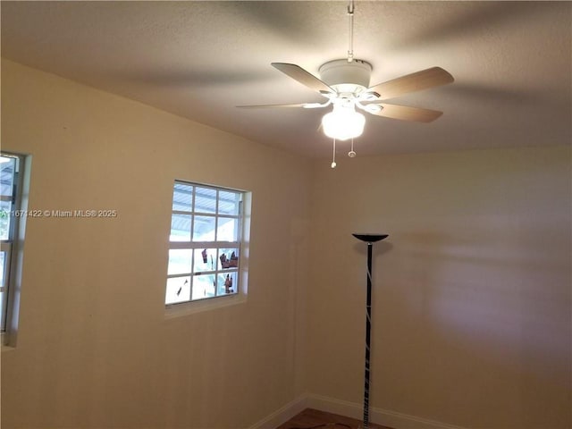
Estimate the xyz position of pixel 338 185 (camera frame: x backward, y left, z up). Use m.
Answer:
(-4.02, -0.52, 0.29)

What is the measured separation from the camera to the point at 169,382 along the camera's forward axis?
2566 millimetres

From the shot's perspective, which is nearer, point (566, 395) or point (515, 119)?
point (515, 119)

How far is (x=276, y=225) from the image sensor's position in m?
3.60

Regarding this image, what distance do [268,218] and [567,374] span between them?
2.63m

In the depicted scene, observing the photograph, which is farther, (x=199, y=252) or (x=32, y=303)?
(x=199, y=252)

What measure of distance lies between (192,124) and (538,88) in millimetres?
2034

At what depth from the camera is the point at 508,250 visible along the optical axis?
3.29 m

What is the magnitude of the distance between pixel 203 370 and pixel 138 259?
976 millimetres

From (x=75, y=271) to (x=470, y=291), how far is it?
299 centimetres

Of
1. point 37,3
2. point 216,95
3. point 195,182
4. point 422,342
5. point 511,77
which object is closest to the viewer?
point 37,3

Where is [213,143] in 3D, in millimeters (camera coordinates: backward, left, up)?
(-2906, 527, 514)

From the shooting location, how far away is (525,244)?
3246 millimetres

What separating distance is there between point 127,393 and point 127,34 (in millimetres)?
1919

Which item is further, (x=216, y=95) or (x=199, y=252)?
(x=199, y=252)

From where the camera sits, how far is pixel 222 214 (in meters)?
3.17

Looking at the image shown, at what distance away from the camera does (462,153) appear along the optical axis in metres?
3.50

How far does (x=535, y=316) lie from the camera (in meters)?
3.18

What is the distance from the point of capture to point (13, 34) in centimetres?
155

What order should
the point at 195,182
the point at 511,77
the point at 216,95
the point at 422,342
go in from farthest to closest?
the point at 422,342, the point at 195,182, the point at 216,95, the point at 511,77

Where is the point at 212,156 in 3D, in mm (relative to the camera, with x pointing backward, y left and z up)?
(-2900, 533, 416)

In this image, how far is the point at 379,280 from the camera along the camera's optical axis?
12.3 ft

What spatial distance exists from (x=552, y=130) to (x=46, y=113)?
3098 mm
